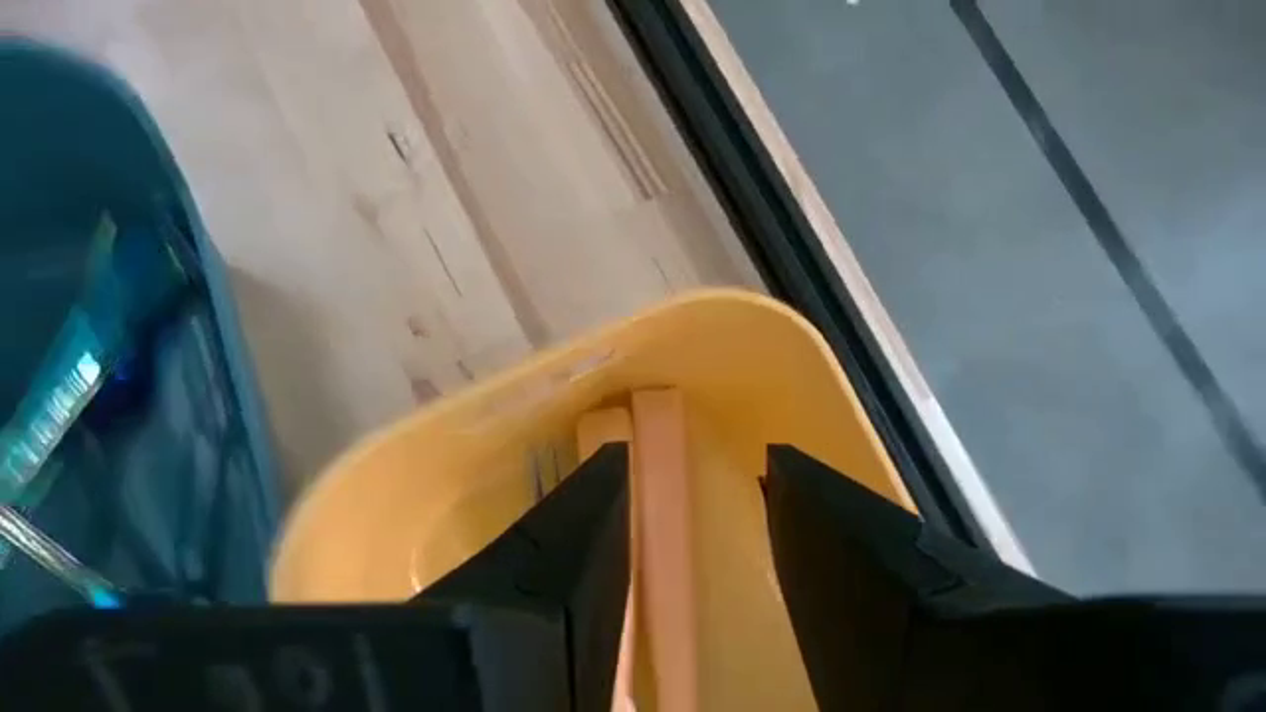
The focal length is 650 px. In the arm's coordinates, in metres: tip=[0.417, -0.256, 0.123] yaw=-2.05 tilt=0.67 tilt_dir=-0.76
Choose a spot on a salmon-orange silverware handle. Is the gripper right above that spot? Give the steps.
Salmon-orange silverware handle: at (657, 493)
Where the gripper would land: (603, 502)
Error right in the image ≈ 0.016 m
Error up in the image ≈ 0.002 m
Image right, in the arm's axes = (cos(yaw), sin(yaw)) = (cos(-2.05), sin(-2.05)) = (-0.461, -0.887)
Image up, in the arm's axes = (-sin(yaw), cos(yaw)) = (0.887, -0.461)
Move = error right × image right + error up × image up = 0.016 × (-0.461, -0.887) + 0.002 × (0.887, -0.461) = (-0.006, -0.015) m
Goal = tip + move = (0.417, -0.256) + (-0.006, -0.015) = (0.411, -0.271) m
Length of the move = √((-0.006)² + (-0.015)²) = 0.016 m
Lined up (within 0.02 m)? 0.016 < 0.02, so yes
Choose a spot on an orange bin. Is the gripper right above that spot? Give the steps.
Orange bin: at (742, 366)
Where the gripper would land: (603, 502)
Error right in the image ≈ 0.034 m
Error up in the image ≈ 0.038 m
Image right, in the arm's axes = (cos(yaw), sin(yaw)) = (cos(-2.05), sin(-2.05)) = (-0.461, -0.887)
Image up, in the arm's axes = (-sin(yaw), cos(yaw)) = (0.887, -0.461)
Move = error right × image right + error up × image up = 0.034 × (-0.461, -0.887) + 0.038 × (0.887, -0.461) = (0.018, -0.048) m
Goal = tip + move = (0.417, -0.256) + (0.018, -0.048) = (0.435, -0.304) m
Length of the move = √(0.018² + (-0.048)²) = 0.051 m
Lined up (within 0.02 m)? 0.051 ≥ 0.02, so no
